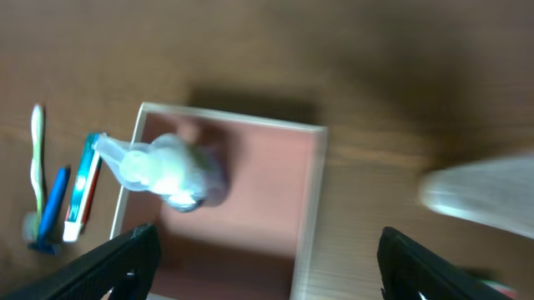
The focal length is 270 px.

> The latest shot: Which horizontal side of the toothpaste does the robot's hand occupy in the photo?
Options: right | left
right
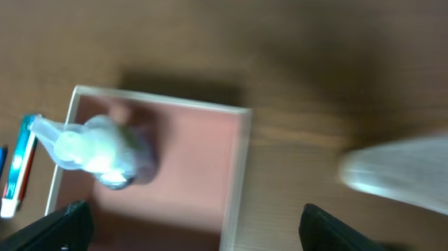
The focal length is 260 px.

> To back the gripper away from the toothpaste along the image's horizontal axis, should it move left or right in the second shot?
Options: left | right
right
